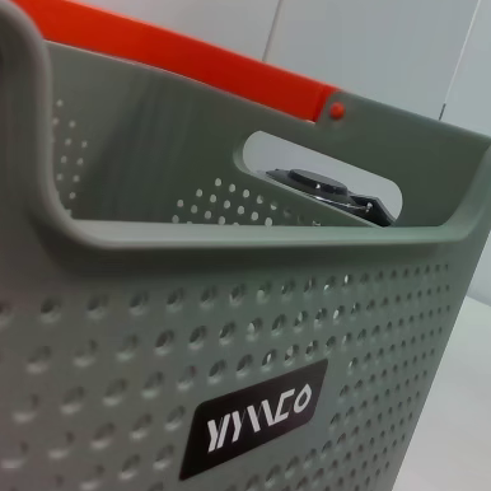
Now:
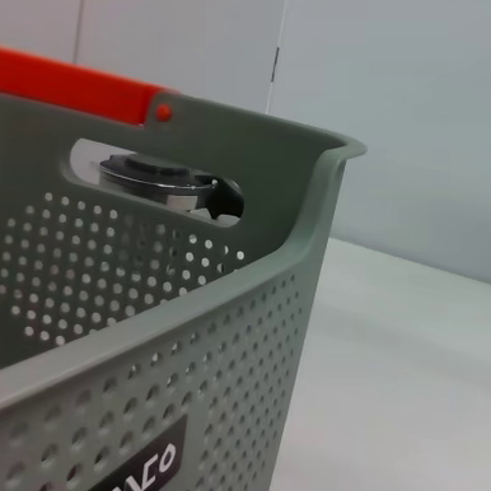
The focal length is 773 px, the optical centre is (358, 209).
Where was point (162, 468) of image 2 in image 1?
[296, 408]
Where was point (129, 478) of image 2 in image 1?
[264, 402]
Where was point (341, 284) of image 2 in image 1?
[479, 340]
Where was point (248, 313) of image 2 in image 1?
[400, 280]
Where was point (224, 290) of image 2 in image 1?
[382, 234]
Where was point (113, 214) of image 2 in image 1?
[273, 205]
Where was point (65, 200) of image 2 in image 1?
[232, 187]
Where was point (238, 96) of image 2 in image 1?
hidden
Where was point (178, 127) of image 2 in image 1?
[348, 126]
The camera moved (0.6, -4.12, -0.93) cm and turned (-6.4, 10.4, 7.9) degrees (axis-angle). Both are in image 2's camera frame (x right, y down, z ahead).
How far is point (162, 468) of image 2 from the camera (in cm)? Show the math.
In image 1: (296, 408)
Lens distortion: small
Without the rotation = (296, 408) rotated by (6.4, -10.4, -7.9) degrees = (177, 339)
Shift in y = 339 - 468 = -129 px
Pixels from centre = 339 - 209 = 130 px
Depth = (focal length × move down - pixels from centre × move ahead) / shift = (773 × (-4.12) - 130 × (-0.93)) / (-129) = (-3184.76 - (-120.9)) / (-129) = -3063.86 / (-129) = 23.8 cm
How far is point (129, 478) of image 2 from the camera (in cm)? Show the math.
In image 1: (264, 402)
Lens distortion: small
Without the rotation = (264, 402) rotated by (6.4, -10.4, -7.9) degrees = (143, 339)
Shift in y = 339 - 478 = -139 px
Pixels from centre = 339 - 209 = 130 px
Depth = (focal length × move down - pixels from centre × move ahead) / shift = (773 × (-4.12) - 130 × (-0.93)) / (-139) = (-3184.76 - (-120.9)) / (-139) = -3063.86 / (-139) = 22.0 cm
